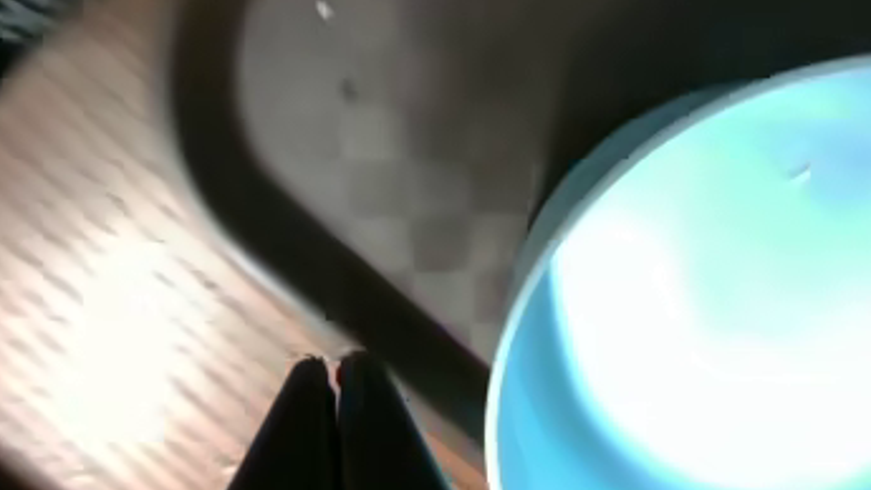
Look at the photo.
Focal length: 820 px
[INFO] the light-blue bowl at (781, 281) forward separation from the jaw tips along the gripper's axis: 3 inches
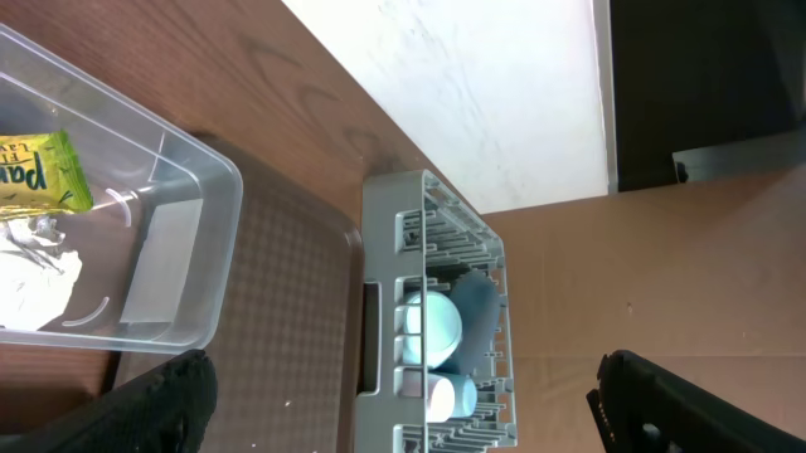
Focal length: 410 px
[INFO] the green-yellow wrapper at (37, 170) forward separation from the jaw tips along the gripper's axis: 6 inches
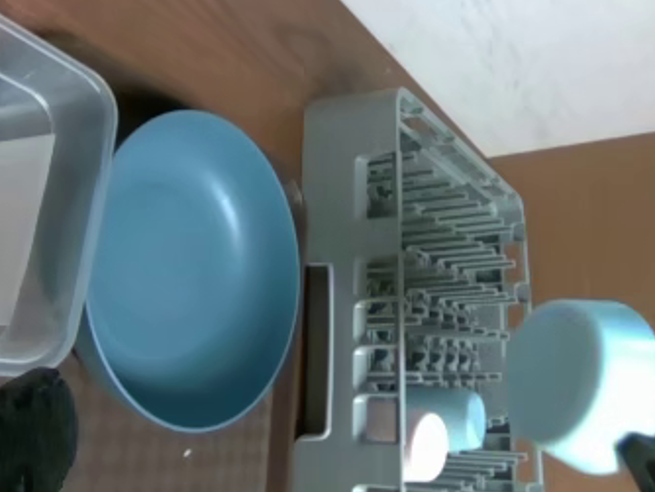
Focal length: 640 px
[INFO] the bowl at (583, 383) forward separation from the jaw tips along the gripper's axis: 9 inches
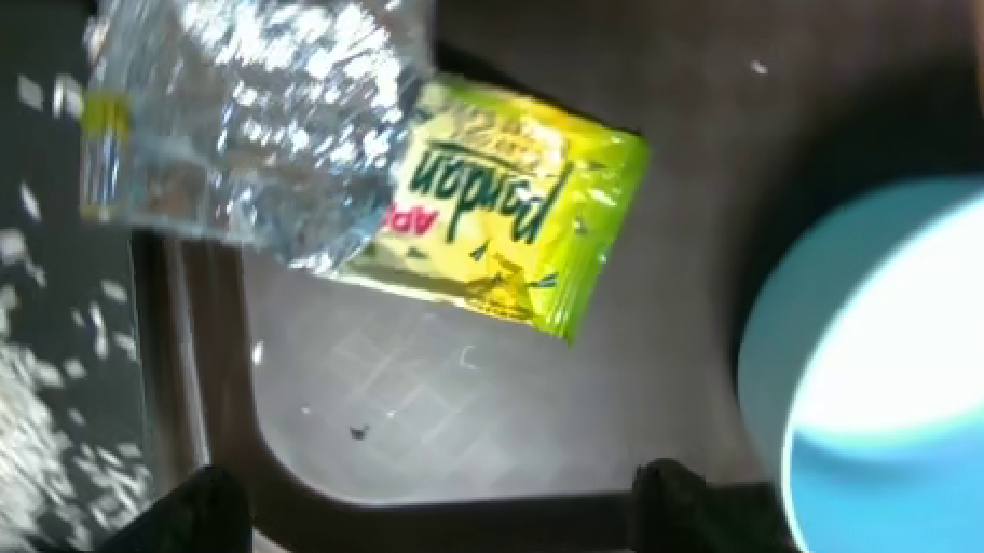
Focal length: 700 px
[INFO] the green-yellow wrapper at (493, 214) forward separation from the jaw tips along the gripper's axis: 4 inches
